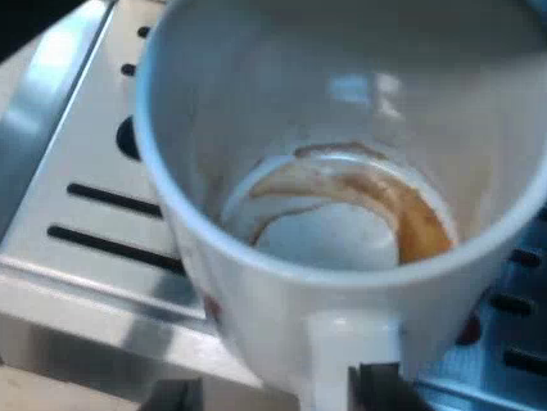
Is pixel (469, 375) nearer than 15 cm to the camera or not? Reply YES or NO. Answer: NO
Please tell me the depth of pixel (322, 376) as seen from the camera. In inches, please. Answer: 5.4
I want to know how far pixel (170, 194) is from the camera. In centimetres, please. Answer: 13.7
